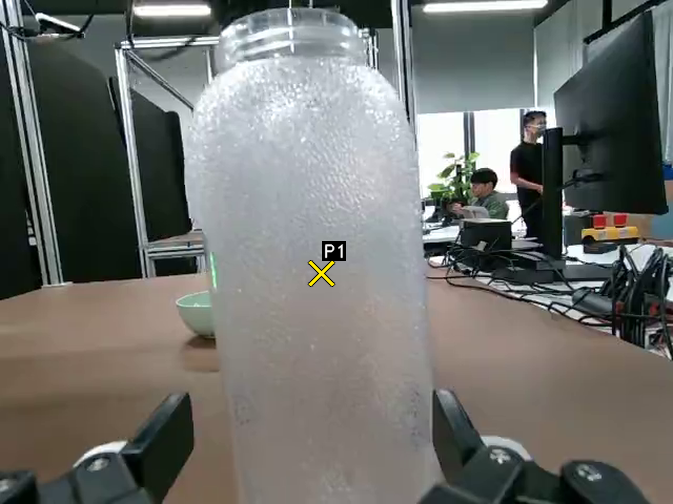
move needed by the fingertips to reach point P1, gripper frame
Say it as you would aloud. Right zero centimetres, up five centimetres, back two centimetres.
